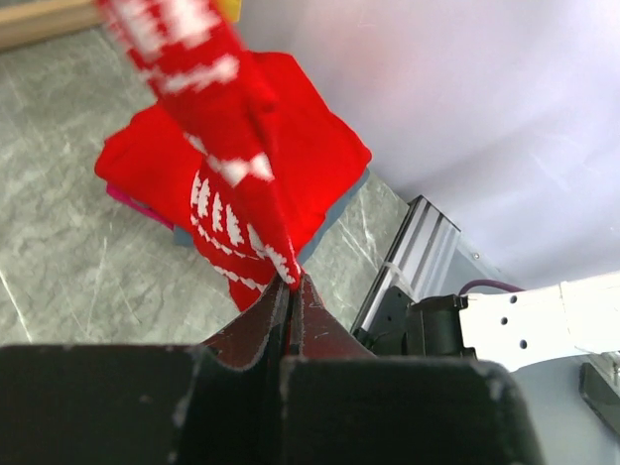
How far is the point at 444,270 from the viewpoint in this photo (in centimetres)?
59.1

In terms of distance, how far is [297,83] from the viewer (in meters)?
0.52

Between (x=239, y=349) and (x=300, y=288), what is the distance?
0.05 meters

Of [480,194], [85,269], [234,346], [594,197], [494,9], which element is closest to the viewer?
[234,346]

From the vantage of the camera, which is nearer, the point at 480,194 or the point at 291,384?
the point at 291,384

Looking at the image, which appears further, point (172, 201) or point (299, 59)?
point (299, 59)

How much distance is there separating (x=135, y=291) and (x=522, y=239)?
563 millimetres

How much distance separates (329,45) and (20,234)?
0.43m

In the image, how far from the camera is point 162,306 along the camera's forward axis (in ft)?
1.20

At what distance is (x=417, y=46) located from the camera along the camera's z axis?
19.29 inches

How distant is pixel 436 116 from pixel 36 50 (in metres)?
0.48

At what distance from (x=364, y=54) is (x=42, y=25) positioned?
14.78 inches

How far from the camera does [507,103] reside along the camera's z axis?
19.25 inches

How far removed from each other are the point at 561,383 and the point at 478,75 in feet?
1.67

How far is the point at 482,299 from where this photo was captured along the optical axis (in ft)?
1.07

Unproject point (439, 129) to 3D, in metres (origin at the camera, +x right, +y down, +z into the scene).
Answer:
(0.185, -0.147, 0.551)

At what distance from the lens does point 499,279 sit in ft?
2.15

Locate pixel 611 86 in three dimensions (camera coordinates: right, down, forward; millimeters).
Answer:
(337, -163, 429)

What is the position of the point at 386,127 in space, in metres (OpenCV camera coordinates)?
(0.115, -0.158, 0.584)

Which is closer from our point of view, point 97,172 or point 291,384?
point 291,384

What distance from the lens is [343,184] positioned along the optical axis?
0.49 m

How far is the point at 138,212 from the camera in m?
0.39

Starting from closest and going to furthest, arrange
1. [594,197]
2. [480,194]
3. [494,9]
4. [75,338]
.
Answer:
[75,338]
[494,9]
[594,197]
[480,194]
